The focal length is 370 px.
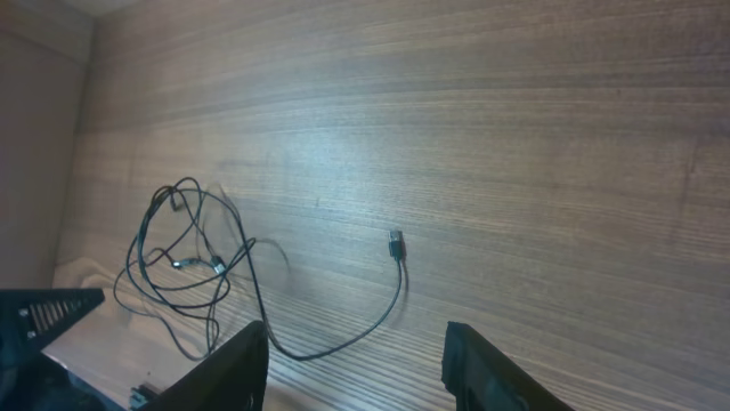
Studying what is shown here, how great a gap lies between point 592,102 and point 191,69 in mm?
636

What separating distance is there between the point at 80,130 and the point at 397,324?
87.6 cm

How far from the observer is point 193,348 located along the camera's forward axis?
589 millimetres

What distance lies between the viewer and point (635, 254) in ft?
1.059

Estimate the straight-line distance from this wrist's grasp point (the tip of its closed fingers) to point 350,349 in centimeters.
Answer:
38.3

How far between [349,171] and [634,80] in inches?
12.19

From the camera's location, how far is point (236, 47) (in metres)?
0.612

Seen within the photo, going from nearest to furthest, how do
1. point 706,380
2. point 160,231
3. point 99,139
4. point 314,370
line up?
1. point 706,380
2. point 314,370
3. point 160,231
4. point 99,139

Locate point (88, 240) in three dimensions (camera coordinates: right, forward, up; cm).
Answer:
(-58.5, 78.5, -7.7)

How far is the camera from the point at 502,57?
1.302 feet

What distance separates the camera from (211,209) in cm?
60.1

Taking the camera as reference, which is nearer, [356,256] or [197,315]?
[356,256]

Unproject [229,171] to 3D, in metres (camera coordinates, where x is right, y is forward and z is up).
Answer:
(-0.209, 0.589, 0.052)

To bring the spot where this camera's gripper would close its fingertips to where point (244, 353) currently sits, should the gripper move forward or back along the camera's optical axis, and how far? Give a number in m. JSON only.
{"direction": "back", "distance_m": 0.020}

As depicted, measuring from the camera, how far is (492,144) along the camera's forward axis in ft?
1.288

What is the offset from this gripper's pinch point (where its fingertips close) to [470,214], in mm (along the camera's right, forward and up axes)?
(117, 302, 25)

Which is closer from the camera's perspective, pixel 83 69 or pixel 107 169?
pixel 107 169

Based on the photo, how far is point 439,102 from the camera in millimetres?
427

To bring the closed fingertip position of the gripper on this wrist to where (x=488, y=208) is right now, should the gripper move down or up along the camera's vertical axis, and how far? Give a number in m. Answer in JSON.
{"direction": "up", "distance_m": 0.031}

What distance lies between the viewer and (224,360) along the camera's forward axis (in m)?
0.070

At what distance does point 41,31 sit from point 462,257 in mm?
995

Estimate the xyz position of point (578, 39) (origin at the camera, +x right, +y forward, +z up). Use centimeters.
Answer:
(21.5, 36.2, 16.3)

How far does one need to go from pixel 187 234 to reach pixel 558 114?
571mm

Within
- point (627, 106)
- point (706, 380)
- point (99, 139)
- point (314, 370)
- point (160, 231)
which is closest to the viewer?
point (706, 380)

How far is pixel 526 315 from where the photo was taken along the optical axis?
36.0cm

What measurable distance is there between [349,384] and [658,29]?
48.5 centimetres

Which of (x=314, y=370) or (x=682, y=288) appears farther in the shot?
(x=314, y=370)
